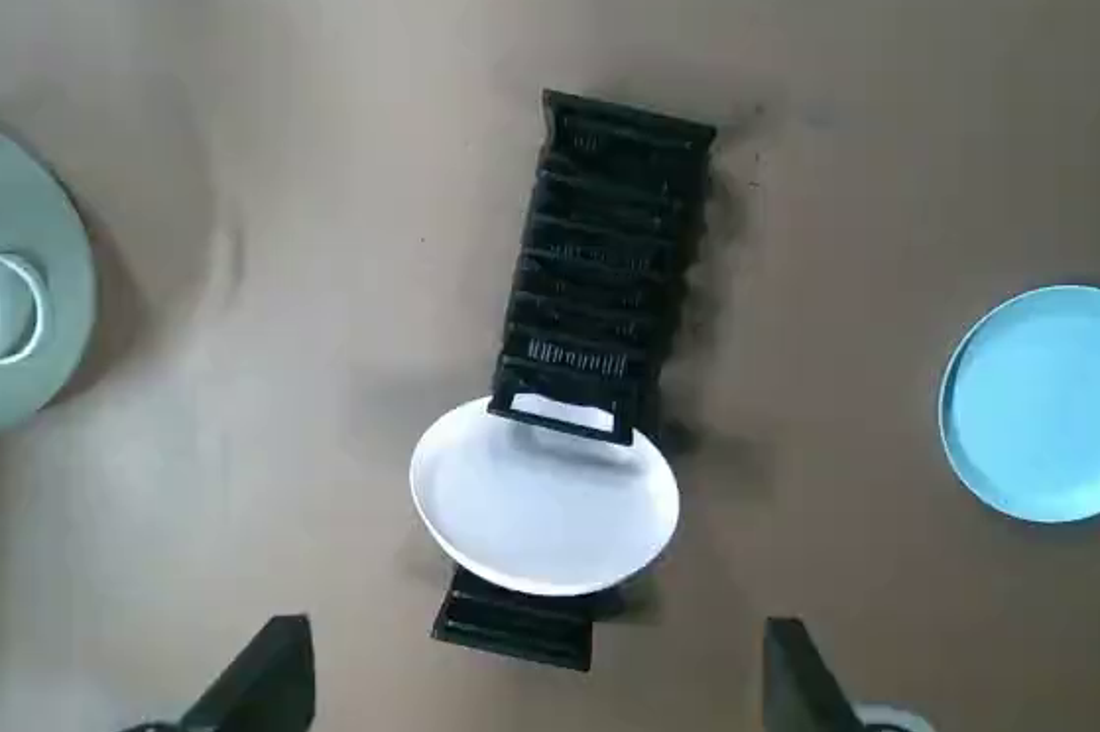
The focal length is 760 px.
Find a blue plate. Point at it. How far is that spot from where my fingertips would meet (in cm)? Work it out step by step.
Where the fingertips would meet: at (543, 624), depth ~ 15.6 cm
Blue plate: at (1061, 388), depth ~ 58.8 cm
Ahead = object depth - fingertip depth = 58.8 - 15.6 = 43.2 cm
Right of the fingertips ~ 37.9 cm
Down from the fingertips ~ -3.0 cm
Distance = sqrt(ahead**2 + right**2 + down**2) = sqrt(43.2**2 + 37.9**2 + (-3.0)**2) = 57.5 cm
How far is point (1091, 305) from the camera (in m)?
0.574
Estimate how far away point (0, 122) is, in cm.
59.2
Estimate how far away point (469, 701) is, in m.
0.641
